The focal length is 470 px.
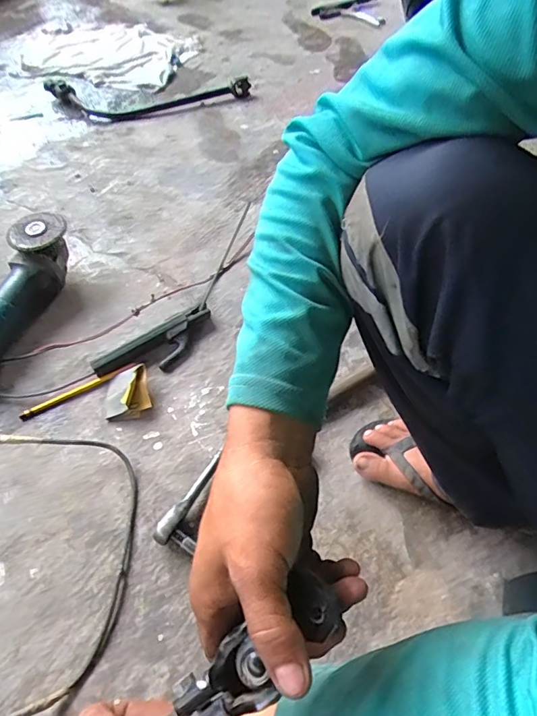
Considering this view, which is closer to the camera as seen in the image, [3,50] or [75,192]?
[75,192]

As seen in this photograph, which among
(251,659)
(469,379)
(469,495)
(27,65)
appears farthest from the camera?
(27,65)

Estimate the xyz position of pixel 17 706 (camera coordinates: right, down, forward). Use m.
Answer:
(-0.254, 0.352, 0.475)

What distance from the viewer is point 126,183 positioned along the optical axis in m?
0.979

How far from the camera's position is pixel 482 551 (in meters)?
0.546

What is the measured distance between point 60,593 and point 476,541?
484 mm

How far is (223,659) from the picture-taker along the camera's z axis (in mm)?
254

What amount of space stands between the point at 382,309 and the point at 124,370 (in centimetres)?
49.2

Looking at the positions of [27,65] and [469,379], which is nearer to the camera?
[469,379]

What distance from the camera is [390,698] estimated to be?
277mm

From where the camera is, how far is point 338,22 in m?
1.441

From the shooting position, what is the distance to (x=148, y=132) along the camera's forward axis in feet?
3.540

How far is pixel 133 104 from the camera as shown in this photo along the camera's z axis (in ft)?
3.953

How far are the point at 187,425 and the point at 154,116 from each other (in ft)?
2.797

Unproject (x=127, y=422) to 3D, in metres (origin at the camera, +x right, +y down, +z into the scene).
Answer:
(-0.196, 0.089, 0.652)

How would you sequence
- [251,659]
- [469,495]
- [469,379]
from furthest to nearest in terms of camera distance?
[469,495]
[469,379]
[251,659]

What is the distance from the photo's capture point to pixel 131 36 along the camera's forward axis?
1529 mm

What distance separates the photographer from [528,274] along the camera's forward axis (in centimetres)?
24.2

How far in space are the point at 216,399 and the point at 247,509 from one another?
1.414ft

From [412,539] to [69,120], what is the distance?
46.53 inches

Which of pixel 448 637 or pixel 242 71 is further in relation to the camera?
pixel 242 71

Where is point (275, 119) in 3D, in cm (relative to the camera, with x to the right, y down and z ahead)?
(1.7, -56.1, 110.6)

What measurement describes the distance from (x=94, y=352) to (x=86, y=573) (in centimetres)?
31.8
